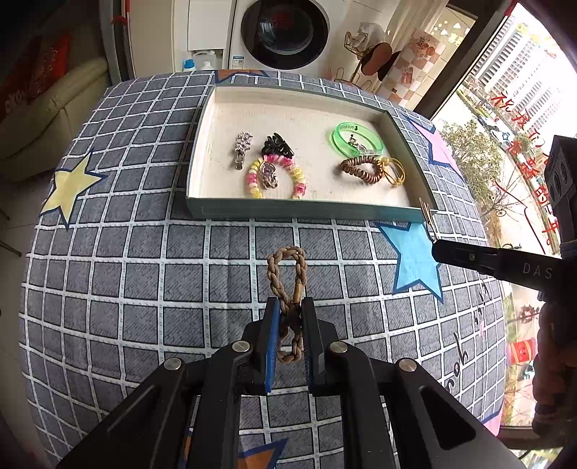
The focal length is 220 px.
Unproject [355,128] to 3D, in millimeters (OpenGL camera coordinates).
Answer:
(99, 180, -297)

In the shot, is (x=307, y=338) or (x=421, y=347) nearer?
(x=307, y=338)

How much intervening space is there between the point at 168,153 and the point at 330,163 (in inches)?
7.90

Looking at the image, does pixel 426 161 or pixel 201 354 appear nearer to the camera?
pixel 201 354

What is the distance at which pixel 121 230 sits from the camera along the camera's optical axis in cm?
17.9

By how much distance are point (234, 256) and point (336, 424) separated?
0.608 feet

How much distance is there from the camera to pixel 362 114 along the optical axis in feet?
1.050

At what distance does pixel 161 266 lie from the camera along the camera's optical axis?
177 mm

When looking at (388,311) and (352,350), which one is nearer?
(352,350)

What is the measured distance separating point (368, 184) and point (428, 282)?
0.144 m

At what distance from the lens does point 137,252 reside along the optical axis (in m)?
0.175

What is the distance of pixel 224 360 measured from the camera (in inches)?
2.56

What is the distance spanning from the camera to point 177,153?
225mm

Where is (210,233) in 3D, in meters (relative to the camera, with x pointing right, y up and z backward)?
(-0.076, 0.013, -0.199)

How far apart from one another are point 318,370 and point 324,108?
35.9 centimetres

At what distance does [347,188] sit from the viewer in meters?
0.252

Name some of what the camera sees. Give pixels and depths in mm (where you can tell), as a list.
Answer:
- braided brown hair tie (287, 274)
- checked cloth (108, 289): 156 mm

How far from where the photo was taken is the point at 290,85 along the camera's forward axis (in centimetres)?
32.6
